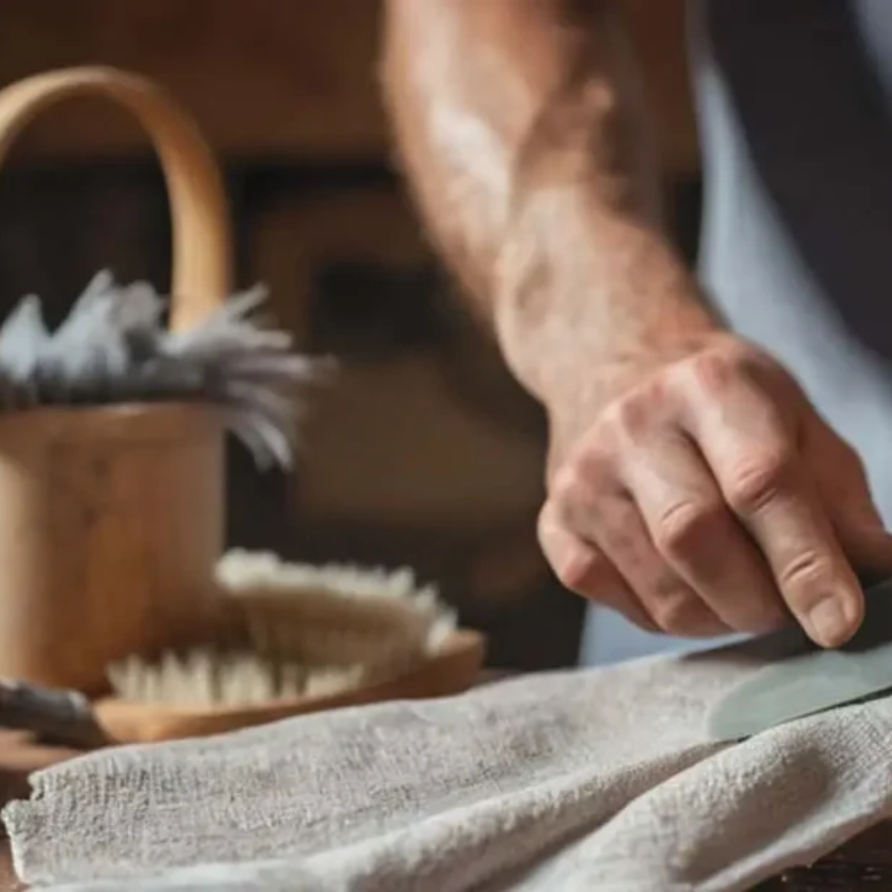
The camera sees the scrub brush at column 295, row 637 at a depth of 40.8 in.
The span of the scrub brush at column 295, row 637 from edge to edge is 2.3 in.
